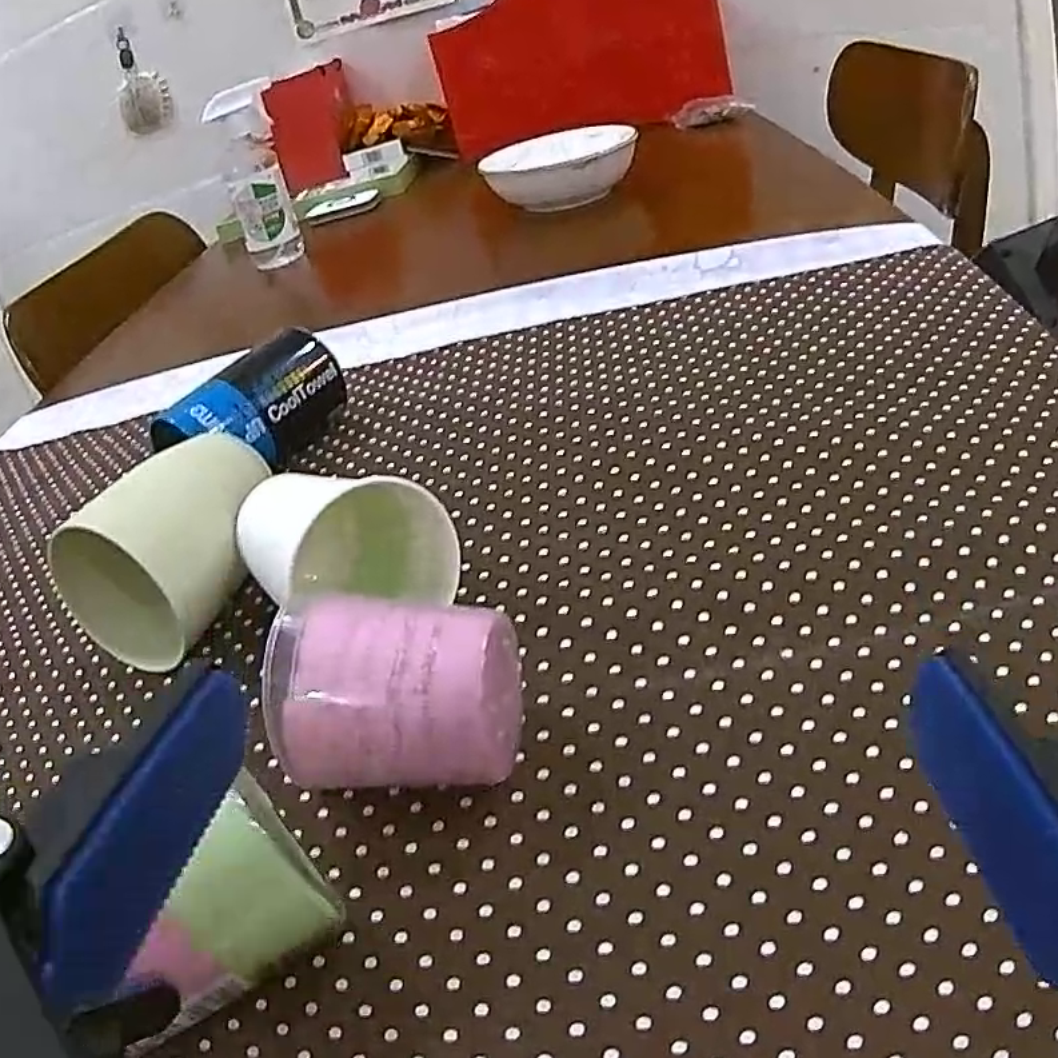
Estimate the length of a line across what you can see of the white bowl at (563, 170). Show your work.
True span ≈ 15.0 cm
Edge pixels: (491, 188), (634, 152)
Apparent span = √((634 − 491)² + (188 − 152)²) = 147 px
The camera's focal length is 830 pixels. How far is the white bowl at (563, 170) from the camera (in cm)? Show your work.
Depth = focal length × true span / apparent span = 830 × 15.0 / 147 = 84.7 cm
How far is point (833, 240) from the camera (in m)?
0.590
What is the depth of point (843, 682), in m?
0.256
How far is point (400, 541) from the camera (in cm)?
31.3
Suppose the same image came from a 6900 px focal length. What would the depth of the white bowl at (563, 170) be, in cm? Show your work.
Depth = focal length × true span / apparent span = 6900 × 15.0 / 147 = 704.1 cm
